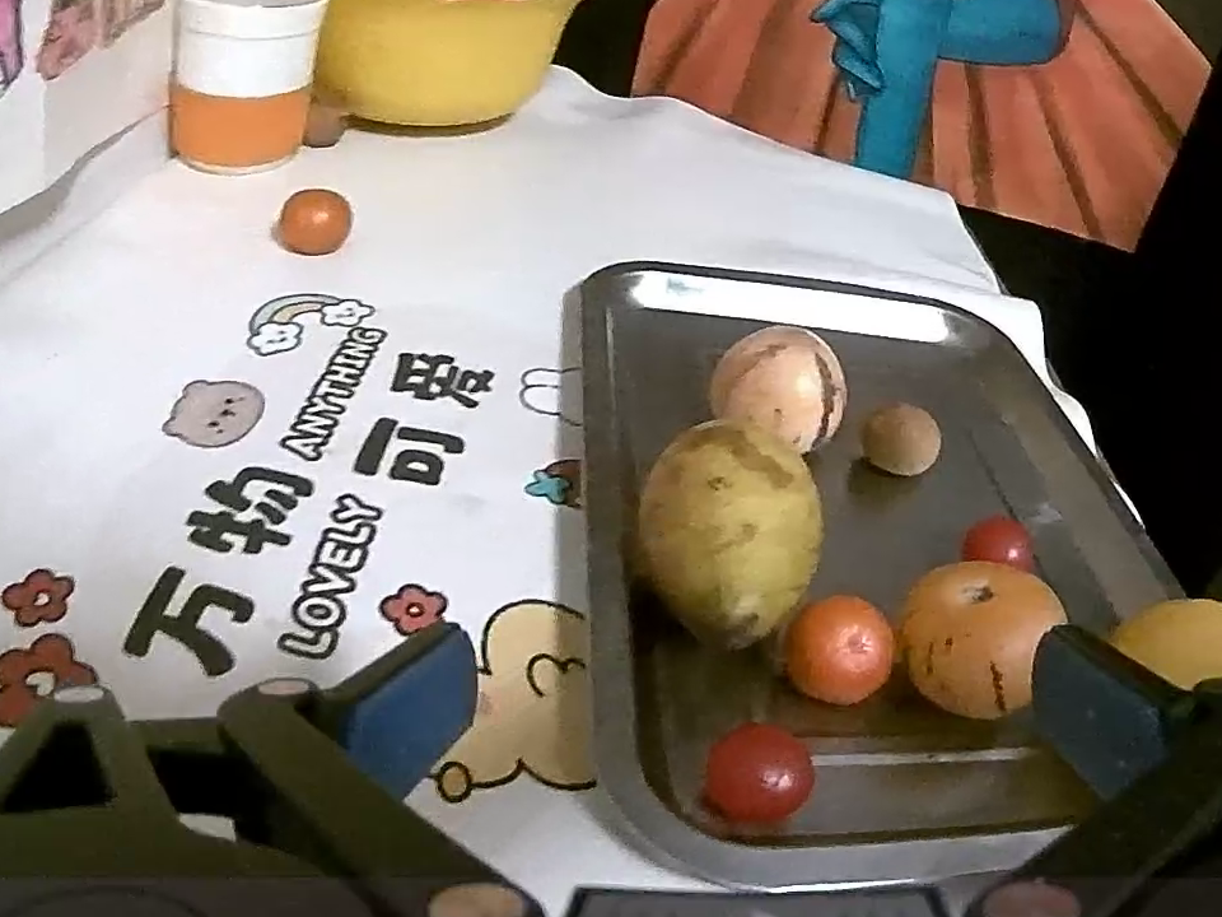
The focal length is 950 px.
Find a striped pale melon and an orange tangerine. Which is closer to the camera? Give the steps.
Striped pale melon: pixel (777, 386), depth ~ 32.2 cm
Orange tangerine: pixel (839, 648), depth ~ 23.9 cm
Compare the depths: 23.9 < 32.2
Closer: orange tangerine
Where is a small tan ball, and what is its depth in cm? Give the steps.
Location: (900, 438)
Edge pixels: (861, 441), (941, 441)
Apparent size = 941 - 861 = 80 px
Real size ~ 3.0 cm
Depth = focal length * real size / apparent size = 950 * 3.0 / 80 = 35.6 cm
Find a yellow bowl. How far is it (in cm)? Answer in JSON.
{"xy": [442, 45], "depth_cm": 47.4}
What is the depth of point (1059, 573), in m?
0.321
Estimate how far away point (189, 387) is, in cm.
28.2
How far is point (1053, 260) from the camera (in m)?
1.024
